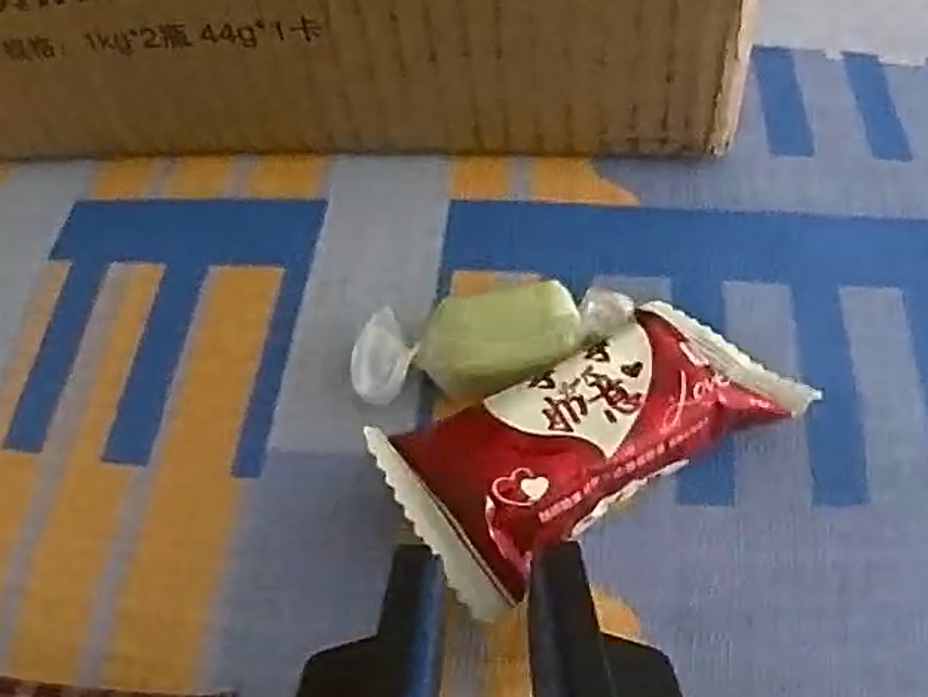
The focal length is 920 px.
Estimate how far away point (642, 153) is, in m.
0.181
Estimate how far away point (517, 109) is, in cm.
17.2
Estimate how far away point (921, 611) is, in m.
0.125
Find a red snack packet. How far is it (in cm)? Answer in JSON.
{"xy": [508, 477], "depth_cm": 12.7}
